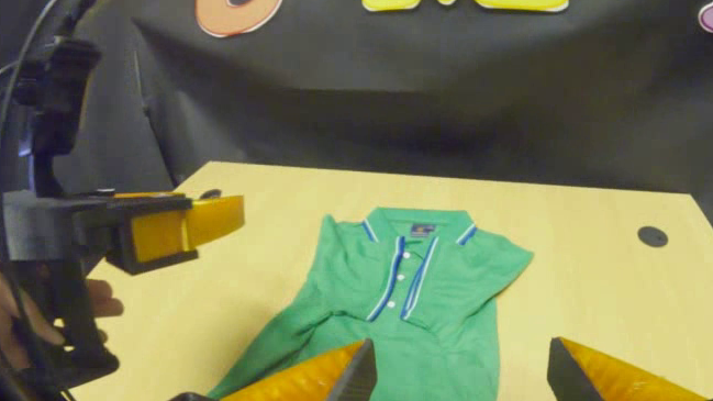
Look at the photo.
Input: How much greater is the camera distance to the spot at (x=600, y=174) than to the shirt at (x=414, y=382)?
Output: Roughly 21.3 centimeters
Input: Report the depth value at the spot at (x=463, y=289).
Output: Roughly 39.8 centimeters
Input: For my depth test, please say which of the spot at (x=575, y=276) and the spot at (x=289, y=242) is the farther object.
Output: The spot at (x=289, y=242)
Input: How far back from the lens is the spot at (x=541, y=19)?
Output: Roughly 40.9 centimeters
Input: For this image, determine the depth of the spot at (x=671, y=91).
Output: Roughly 36.5 centimeters
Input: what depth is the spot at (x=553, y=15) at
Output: Roughly 39.6 centimeters
